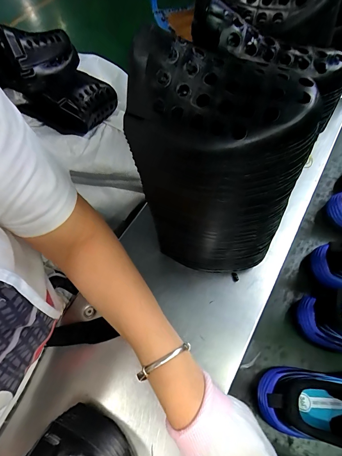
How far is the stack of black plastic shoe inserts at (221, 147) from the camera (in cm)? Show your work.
Edge pixels: (221, 54), (221, 271)
Physical span: about 24.1 cm
Span in pixels = 271 - 54 = 217 px
Focal length: about 270 px
Distance = focal length * physical span / span in pixels = 270 * 24.1 / 217 = 30.0 cm
